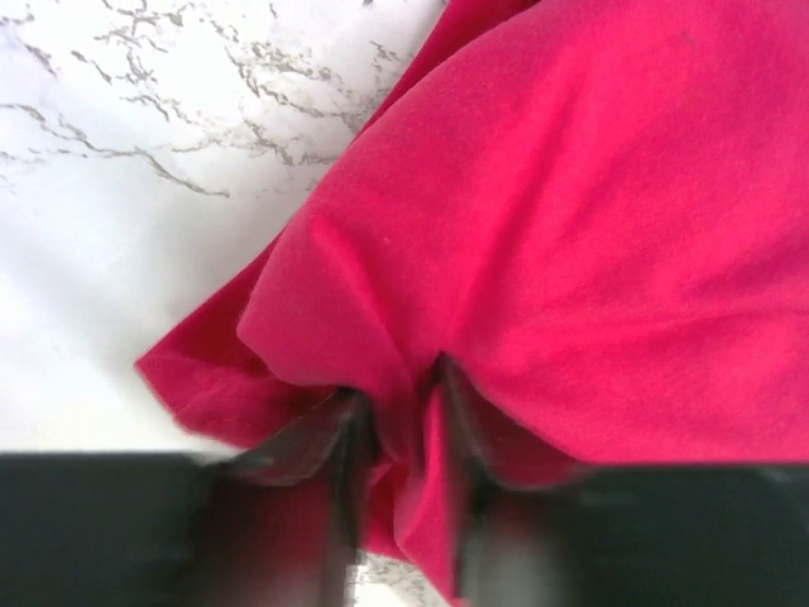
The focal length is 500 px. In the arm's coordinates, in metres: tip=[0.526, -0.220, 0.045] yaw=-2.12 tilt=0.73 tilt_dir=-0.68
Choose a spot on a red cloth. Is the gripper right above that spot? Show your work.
Red cloth: at (569, 228)
Going straight down, the gripper lands at: (406, 366)
Offset right in the picture ≈ 0.043 m
Offset up in the picture ≈ 0.041 m
Picture right, in the arm's axes = (cos(yaw), sin(yaw)) = (cos(-2.12), sin(-2.12)) = (-0.522, -0.853)
Picture up, in the arm's axes = (-sin(yaw), cos(yaw)) = (0.853, -0.522)
Move = offset right · picture right + offset up · picture up = 0.043 · (-0.522, -0.853) + 0.041 · (0.853, -0.522) = (0.013, -0.058) m
New position = tip + move = (0.526, -0.220) + (0.013, -0.058) = (0.539, -0.278) m
Distance to move = √(0.013² + (-0.058)²) = 0.059 m
Lined up (within 0.02 m)? 0.059 ≥ 0.02, so no
